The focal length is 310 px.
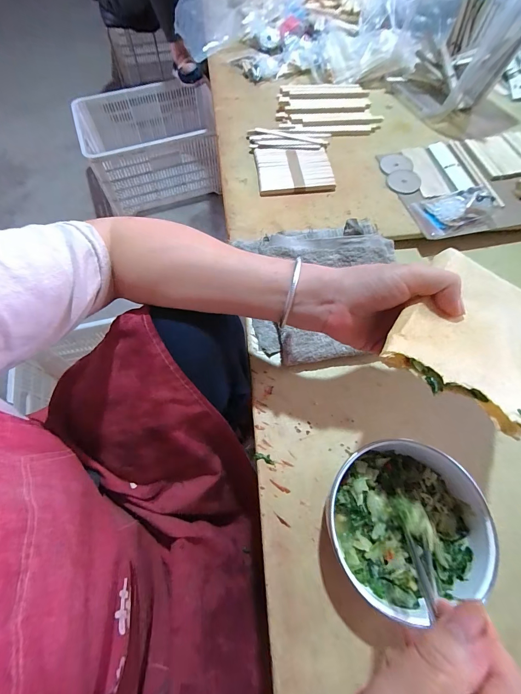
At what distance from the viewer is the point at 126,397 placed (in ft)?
1.062

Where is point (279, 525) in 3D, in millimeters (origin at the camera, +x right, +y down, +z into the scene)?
(19, 187, 328)

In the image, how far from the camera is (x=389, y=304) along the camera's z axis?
0.270 meters

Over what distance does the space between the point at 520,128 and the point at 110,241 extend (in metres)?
0.764

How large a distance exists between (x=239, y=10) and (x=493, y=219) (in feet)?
2.400

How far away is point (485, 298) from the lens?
29.1 cm

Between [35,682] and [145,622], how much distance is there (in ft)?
0.705

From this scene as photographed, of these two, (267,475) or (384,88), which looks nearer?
(267,475)

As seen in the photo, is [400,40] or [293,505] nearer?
[293,505]

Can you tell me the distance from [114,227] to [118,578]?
34.5cm

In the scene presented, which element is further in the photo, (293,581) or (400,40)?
(400,40)

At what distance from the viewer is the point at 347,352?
39.2 centimetres

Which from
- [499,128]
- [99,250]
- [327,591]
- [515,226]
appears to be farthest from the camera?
[499,128]

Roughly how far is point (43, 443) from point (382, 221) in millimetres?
518

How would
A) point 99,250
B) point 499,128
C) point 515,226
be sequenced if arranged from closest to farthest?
point 99,250 < point 515,226 < point 499,128

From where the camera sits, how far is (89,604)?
0.807 feet

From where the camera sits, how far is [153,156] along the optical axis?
1257 mm

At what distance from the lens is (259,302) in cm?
28.6

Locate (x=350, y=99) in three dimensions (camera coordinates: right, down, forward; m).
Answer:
(0.167, -0.468, 0.583)

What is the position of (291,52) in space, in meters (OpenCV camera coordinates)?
(0.063, -0.632, 0.652)

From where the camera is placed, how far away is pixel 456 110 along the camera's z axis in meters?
0.615

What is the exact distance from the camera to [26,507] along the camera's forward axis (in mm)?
206

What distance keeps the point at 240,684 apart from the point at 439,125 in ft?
3.207
